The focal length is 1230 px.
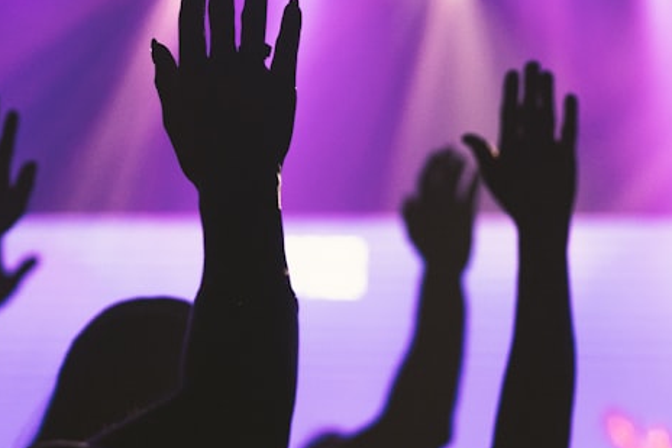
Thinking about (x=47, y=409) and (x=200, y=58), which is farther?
(x=47, y=409)

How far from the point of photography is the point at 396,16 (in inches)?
193

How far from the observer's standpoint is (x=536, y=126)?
137cm

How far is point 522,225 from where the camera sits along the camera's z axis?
1.33 m

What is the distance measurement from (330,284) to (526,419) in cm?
355

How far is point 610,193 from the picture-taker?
4671mm

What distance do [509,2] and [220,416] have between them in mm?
4223

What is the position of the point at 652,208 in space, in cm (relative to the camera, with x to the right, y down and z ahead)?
(119, -6, 464)

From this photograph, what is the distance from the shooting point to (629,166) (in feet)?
15.4

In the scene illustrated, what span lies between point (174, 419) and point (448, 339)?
1058mm

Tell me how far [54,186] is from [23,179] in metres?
3.32

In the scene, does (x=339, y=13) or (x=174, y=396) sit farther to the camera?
(x=339, y=13)

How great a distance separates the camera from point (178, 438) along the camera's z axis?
753 mm

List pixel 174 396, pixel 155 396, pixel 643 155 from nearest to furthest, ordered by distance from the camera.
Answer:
pixel 174 396 < pixel 155 396 < pixel 643 155

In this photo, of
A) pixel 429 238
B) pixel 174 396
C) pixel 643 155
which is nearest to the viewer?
pixel 174 396

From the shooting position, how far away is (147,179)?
16.1ft

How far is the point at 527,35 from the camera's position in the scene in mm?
4787

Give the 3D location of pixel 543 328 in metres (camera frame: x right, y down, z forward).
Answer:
(0.22, 0.11, 1.28)

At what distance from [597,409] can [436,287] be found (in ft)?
9.88

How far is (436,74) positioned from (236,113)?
409 centimetres

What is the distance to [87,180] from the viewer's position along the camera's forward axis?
4.94 metres

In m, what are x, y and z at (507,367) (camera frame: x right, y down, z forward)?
(0.18, 0.15, 1.27)
